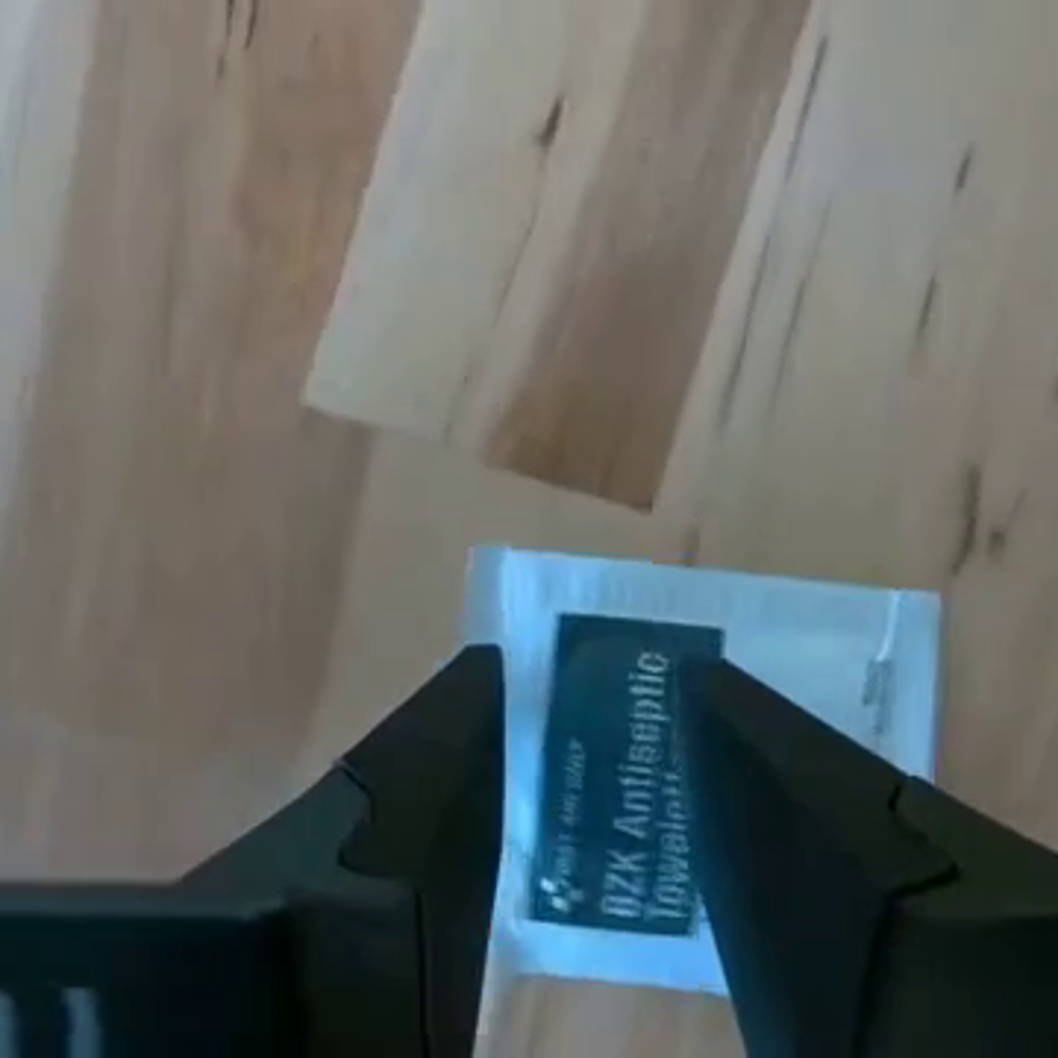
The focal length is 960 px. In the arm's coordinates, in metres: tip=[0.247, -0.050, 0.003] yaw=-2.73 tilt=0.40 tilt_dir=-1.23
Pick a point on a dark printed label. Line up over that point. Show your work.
Dark printed label: pixel (612, 771)
Spot straight below the gripper: (602, 700)
Gap right in the image: about 0.000 m
Gap up in the image: about -0.009 m
Image right, in the arm's axes = (cos(yaw), sin(yaw)) = (cos(-2.73), sin(-2.73)) = (-0.916, -0.400)
Image up, in the arm's axes = (-sin(yaw), cos(yaw)) = (0.400, -0.916)
Move = gap right * image right + gap up * image up = 0.000 * (-0.916, -0.400) + (-0.009) * (0.400, -0.916) = (-0.004, 0.008) m
Target = tip + move = (0.247, -0.050) + (-0.004, 0.008) = (0.243, -0.042) m
Length of the move = sqrt((-0.004)^2 + 0.008^2) = 0.009 m
Lined up to begin with (within 0.02 m)? 0.009 < 0.02, so yes
